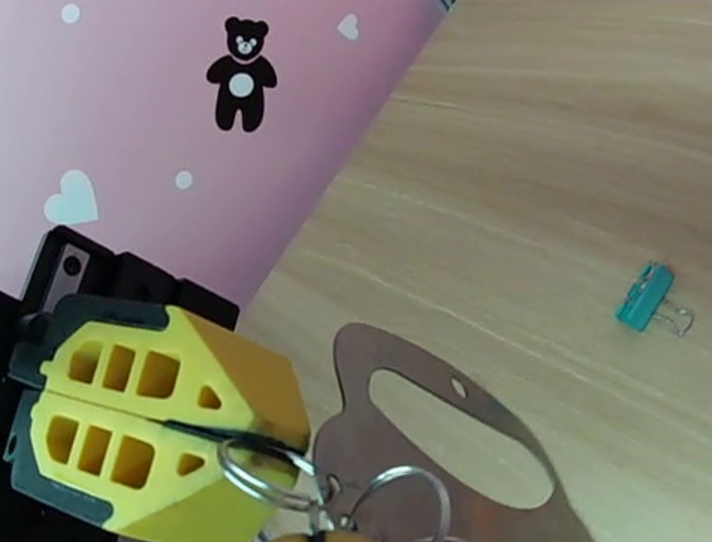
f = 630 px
Checking the spot at (340, 330) against the counter at pixel (590, 196), the farther from the camera turns out to be the spot at (340, 330).
Of the spot at (217, 21) and the spot at (267, 366), the lower depth value goes to the spot at (267, 366).
Between the spot at (569, 198) and the spot at (127, 105), the more distant from the lens is the spot at (127, 105).
